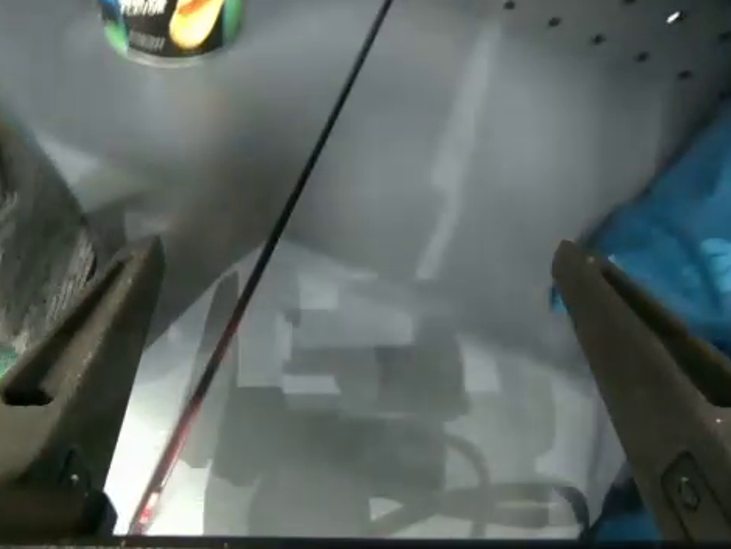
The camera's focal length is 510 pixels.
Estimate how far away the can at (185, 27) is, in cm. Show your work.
Real size ≈ 6.2 cm
Edge pixels: (104, 27), (238, 27)
Apparent size = 238 - 104 = 134 px
Depth = focal length × real size / apparent size = 510 × 6.2 / 134 = 23.6 cm
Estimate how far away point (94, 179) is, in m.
0.216
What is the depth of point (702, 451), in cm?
7.2
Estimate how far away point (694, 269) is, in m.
0.182
